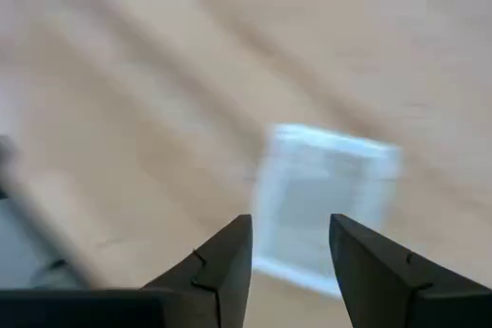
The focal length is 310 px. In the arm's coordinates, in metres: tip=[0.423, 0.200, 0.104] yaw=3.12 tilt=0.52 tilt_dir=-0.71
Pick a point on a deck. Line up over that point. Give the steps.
Deck: pixel (320, 194)
Spot straight below the gripper: (336, 199)
Gap right in the picture: about -0.009 m
Gap up in the picture: about 0.003 m
Picture right, in the arm's axes = (cos(yaw), sin(yaw)) = (cos(3.12), sin(3.12)) = (-1.000, 0.022)
Picture up, in the arm's axes = (-sin(yaw), cos(yaw)) = (-0.022, -1.000)
Move = gap right * picture right + gap up * picture up = -0.009 * (-1.000, 0.022) + 0.003 * (-0.022, -1.000) = (0.009, -0.003) m
Goal = tip + move = (0.423, 0.200) + (0.009, -0.003) = (0.432, 0.197) m
Length of the move = sqrt(0.009^2 + (-0.003)^2) = 0.009 m
Lined up before the move (within 0.02 m)? 0.009 < 0.02, so yes
